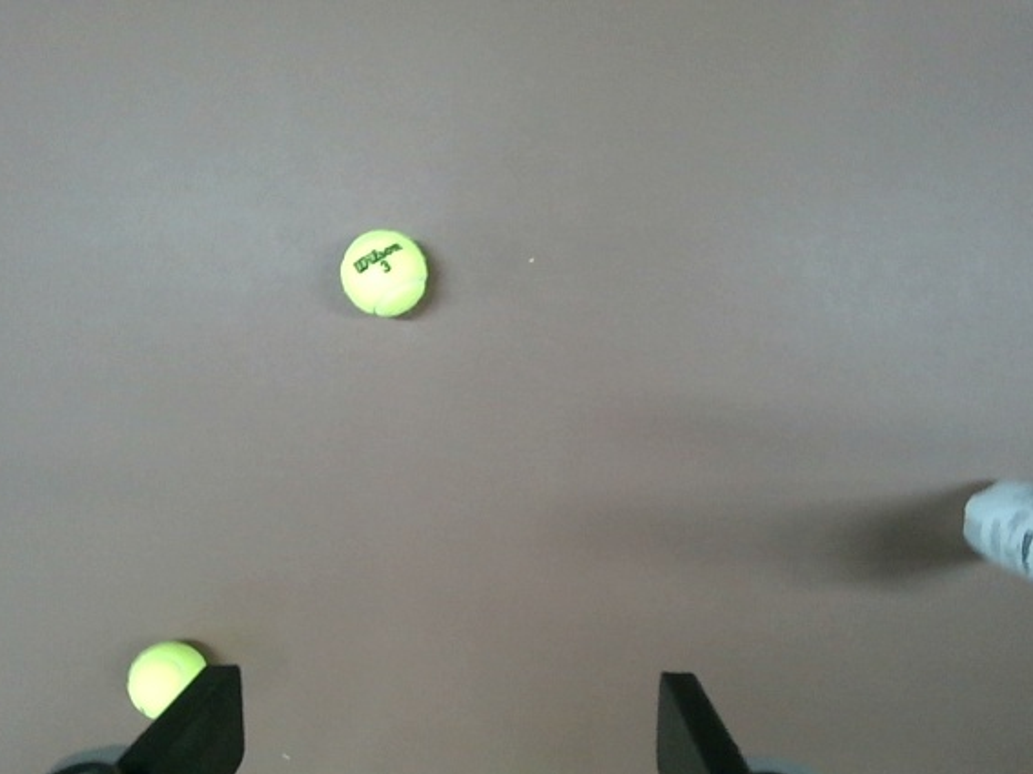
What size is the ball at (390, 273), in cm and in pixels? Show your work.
Actual span ≈ 6.7 cm
Endpoints: (341, 273), (427, 273)
Span in pixels = 427 - 341 = 86 px
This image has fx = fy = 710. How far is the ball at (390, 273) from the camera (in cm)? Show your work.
Depth = focal length · actual span / span in pixels = 710 · 6.7 / 86 = 55.3 cm
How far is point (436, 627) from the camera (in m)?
0.667
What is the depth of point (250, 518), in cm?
64.9
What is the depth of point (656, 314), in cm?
61.1
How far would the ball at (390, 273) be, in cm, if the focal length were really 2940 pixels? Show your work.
Depth = focal length · actual span / span in pixels = 2940 · 6.7 / 86 = 229.0 cm
